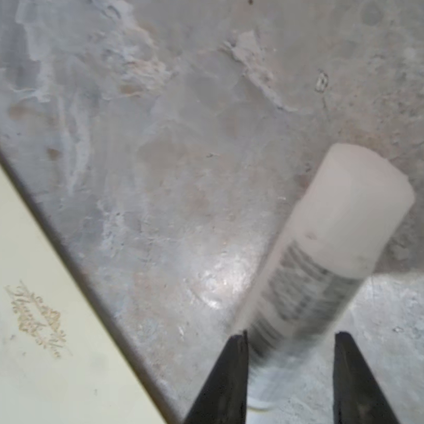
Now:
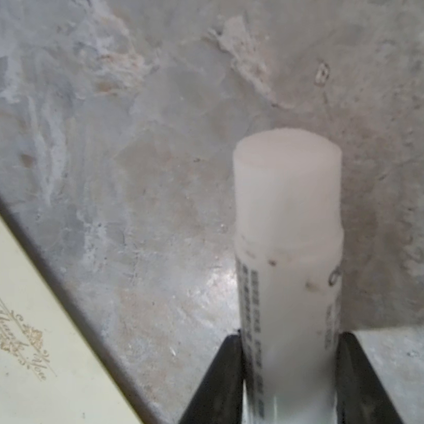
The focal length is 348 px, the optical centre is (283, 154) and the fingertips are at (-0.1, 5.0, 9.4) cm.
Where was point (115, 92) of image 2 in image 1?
[138, 94]
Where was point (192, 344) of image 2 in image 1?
[199, 323]
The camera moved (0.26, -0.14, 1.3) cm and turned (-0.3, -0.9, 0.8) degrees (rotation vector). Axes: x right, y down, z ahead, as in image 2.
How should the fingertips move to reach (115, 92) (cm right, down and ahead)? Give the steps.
Match in image 1: (138, 94)
Lens distortion: small
Without the rotation = (138, 94) rotated by (0.3, 0.9, -0.8) degrees = (143, 94)
Parallax in x = 143 - 115 = 28 px
Pixels from centre = 143 - 283 = -140 px
Depth = (focal length * move right - pixels from centre * move ahead) / parallax = (348 * 0.26 - (-140) * 1.3) / 28 = (90.48 - (-182)) / 28 = 272.48 / 28 = 9.7 cm
Right of the camera = (x - centre x) * depth / focal length = (115 - 283) * 9.7 / 348 = -4.7 cm
Down from the camera = (y - centre y) * depth / focal length = (92 - 154) * 9.7 / 348 = -1.7 cm
From the fingertips = (right, down, depth) - fingertips = (-4.7, -1.7, 9.7) - (-0.1, 5.0, 9.4) = (-4.6, -6.7, 0.3) cm
If I closed now, would that point be between the fingertips? no
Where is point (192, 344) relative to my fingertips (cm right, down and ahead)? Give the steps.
Match in image 1: (199, 323)
Lens distortion: small
Without the rotation = (199, 323) rotated by (0.3, 0.9, -0.8) degrees = (207, 321)
Parallax in y = 321 - 344 = -23 px
Pixels from centre = 321 - 154 = 167 px
Depth = (focal length * move down - pixels from centre * move ahead) / parallax = (348 * (-0.14) - 167 * 1.3) / (-23) = (-48.72 - 217.1) / (-23) = -265.82 / (-23) = 11.6 cm
Right of the camera: about -3.0 cm
Down from the camera: about 5.9 cm
From the fingertips = (right, down, depth) - fingertips = (-3.0, 5.9, 11.6) - (-0.1, 5.0, 9.4) = (-2.9, 0.9, 2.2) cm
If I closed now, would that point be between the fingertips? no
